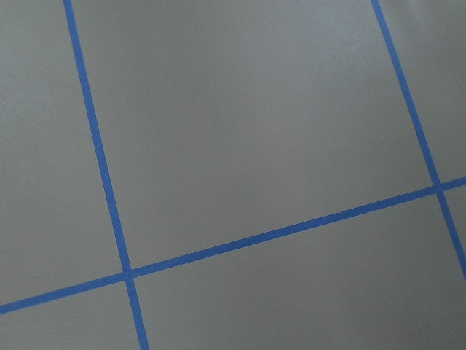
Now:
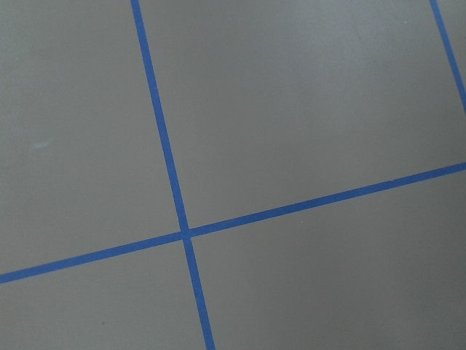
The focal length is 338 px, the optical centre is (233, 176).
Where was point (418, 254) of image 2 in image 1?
[369, 288]
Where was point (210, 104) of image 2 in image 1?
[151, 142]
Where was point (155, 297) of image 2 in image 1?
[98, 339]
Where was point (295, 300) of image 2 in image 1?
[241, 339]
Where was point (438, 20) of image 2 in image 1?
[388, 42]
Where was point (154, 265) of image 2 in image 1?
[97, 307]
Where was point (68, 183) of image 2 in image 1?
[12, 227]
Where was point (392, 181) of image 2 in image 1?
[340, 213]
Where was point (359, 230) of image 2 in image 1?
[306, 265]
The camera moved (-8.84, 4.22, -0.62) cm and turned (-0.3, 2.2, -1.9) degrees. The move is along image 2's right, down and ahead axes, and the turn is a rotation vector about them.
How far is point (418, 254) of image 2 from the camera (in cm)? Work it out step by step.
Match in image 1: (369, 288)
Lens distortion: small
With the camera's turn undone = (369, 288) rotated by (0.3, -2.2, 1.9) degrees = (350, 289)
Disparity in x = 350 - 418 = -68 px
Pixels from centre = 350 - 233 = 117 px
Depth = (focal length * move right - pixels from centre * move ahead) / disparity = (338 * (-8.84) - 117 * (-0.62)) / (-68) = (-2987.92 - (-72.54)) / (-68) = -2915.38 / (-68) = 42.9 cm
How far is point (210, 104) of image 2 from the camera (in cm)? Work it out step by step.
Match in image 1: (151, 142)
Lens distortion: small
With the camera's turn undone = (151, 142) rotated by (0.3, -2.2, 1.9) degrees = (138, 137)
Disparity in x = 138 - 210 = -72 px
Pixels from centre = 138 - 233 = -95 px
Depth = (focal length * move right - pixels from centre * move ahead) / disparity = (338 * (-8.84) - (-95) * (-0.62)) / (-72) = (-2987.92 - 58.9) / (-72) = -3046.82 / (-72) = 42.3 cm
